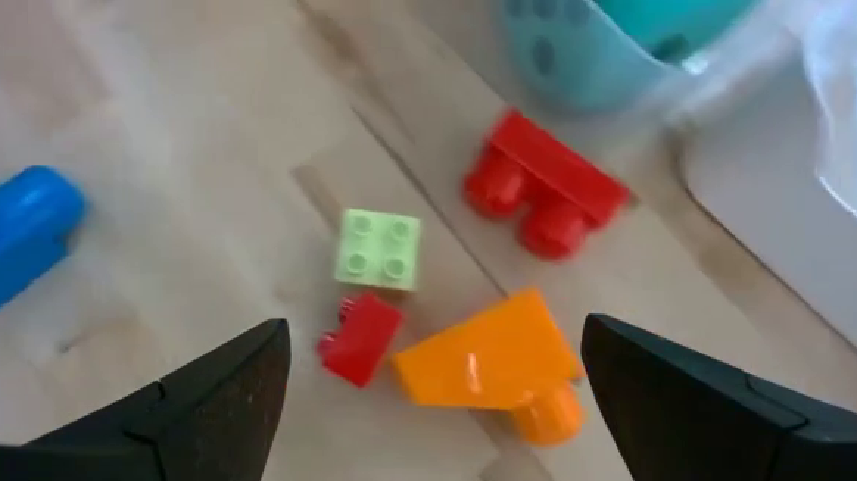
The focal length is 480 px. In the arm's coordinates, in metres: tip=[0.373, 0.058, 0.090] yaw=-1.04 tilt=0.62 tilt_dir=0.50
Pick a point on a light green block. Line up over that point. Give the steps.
Light green block: pixel (379, 247)
Spot straight below the gripper: (428, 361)
Error right in the picture ≈ -0.019 m
Error up in the picture ≈ 0.046 m
Picture right, in the arm's axes = (cos(yaw), sin(yaw)) = (cos(-1.04), sin(-1.04)) = (0.506, -0.862)
Picture up, in the arm's axes = (-sin(yaw), cos(yaw)) = (0.862, 0.506)
Move = error right * picture right + error up * picture up = -0.019 * (0.506, -0.862) + 0.046 * (0.862, 0.506) = (0.030, 0.040) m
Goal = tip + move = (0.373, 0.058) + (0.030, 0.040) = (0.403, 0.098) m
Distance to move = sqrt(0.030^2 + 0.040^2) = 0.050 m
Already lined up (within 0.02 m)? 0.050 >= 0.02, so no
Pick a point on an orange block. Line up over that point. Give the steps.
Orange block: pixel (485, 362)
Spot straight below the gripper: (428, 361)
Error right in the picture ≈ 0.021 m
Error up in the picture ≈ -0.001 m
Picture right, in the arm's axes = (cos(yaw), sin(yaw)) = (cos(-1.04), sin(-1.04)) = (0.506, -0.862)
Picture up, in the arm's axes = (-sin(yaw), cos(yaw)) = (0.862, 0.506)
Move = error right * picture right + error up * picture up = 0.021 * (0.506, -0.862) + (-0.001) * (0.862, 0.506) = (0.010, -0.019) m
Goal = tip + move = (0.373, 0.058) + (0.010, -0.019) = (0.383, 0.039) m
Distance to move = sqrt(0.010^2 + (-0.019)^2) = 0.021 m
Already lined up (within 0.02 m)? 0.021 >= 0.02, so no
